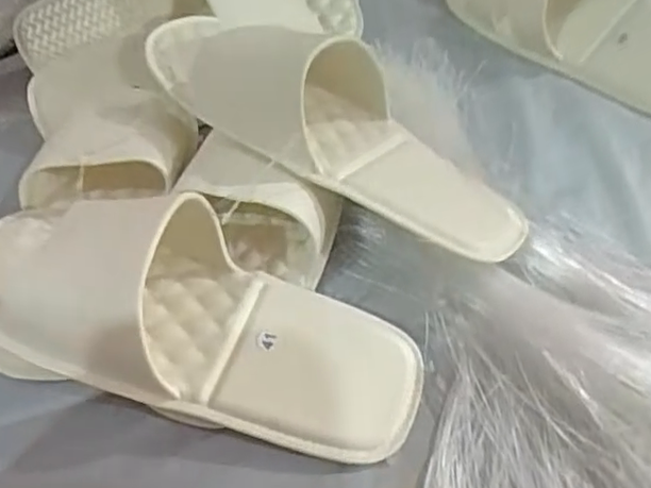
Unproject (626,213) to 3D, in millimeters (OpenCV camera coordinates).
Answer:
(213, -21, 483)

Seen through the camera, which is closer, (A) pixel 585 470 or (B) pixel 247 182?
(A) pixel 585 470

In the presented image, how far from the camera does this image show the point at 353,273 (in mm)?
439

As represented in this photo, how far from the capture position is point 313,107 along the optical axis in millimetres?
477

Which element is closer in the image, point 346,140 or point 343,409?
point 343,409

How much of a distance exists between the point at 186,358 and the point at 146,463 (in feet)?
0.19

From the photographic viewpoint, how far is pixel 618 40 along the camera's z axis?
587 millimetres

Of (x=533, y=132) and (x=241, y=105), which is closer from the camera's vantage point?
(x=241, y=105)

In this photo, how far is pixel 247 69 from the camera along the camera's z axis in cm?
42.2

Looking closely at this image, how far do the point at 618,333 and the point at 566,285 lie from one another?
43mm

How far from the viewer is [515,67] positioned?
1.921 feet

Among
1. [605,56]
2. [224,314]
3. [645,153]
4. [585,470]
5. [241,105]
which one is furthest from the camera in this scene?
[605,56]

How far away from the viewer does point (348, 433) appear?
355mm

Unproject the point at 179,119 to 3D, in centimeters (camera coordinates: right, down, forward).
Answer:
(-10.3, -8.7, 49.3)

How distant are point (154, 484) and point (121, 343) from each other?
78 millimetres

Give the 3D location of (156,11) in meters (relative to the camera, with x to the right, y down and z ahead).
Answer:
(-0.130, -0.178, 0.544)

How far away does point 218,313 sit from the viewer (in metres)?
0.39

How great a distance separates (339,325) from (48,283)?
163 millimetres

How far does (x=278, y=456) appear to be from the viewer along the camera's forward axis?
0.35 m

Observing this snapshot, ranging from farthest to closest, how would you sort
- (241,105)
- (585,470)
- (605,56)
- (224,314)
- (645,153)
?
(605,56) → (645,153) → (241,105) → (224,314) → (585,470)

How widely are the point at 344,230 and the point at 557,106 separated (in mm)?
222

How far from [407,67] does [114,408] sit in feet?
1.20

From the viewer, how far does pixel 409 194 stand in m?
0.42
